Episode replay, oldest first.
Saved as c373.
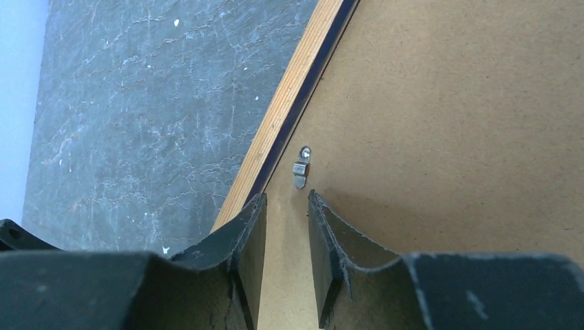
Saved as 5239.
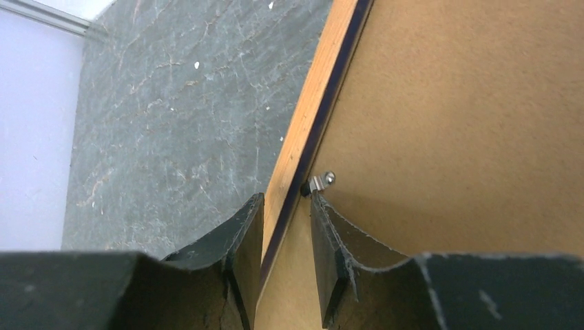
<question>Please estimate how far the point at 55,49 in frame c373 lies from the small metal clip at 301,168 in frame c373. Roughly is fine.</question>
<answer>57 centimetres.</answer>
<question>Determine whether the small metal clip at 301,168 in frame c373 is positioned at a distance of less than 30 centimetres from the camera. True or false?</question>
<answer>True.</answer>
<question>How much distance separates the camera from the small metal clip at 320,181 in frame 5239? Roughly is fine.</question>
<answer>16 centimetres.</answer>
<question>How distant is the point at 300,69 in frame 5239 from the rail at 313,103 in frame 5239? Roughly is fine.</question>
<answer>4 centimetres.</answer>
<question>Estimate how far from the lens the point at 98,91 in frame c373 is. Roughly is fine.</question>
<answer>37 centimetres.</answer>
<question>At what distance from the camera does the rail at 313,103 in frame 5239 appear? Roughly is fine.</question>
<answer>16 centimetres.</answer>
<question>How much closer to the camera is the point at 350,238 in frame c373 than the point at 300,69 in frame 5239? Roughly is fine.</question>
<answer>9 centimetres.</answer>
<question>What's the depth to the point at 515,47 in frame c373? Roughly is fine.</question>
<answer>11 centimetres.</answer>
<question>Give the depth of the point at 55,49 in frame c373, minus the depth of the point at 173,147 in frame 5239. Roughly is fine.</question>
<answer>21 centimetres.</answer>
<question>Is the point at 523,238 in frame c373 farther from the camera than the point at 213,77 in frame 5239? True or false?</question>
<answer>False.</answer>
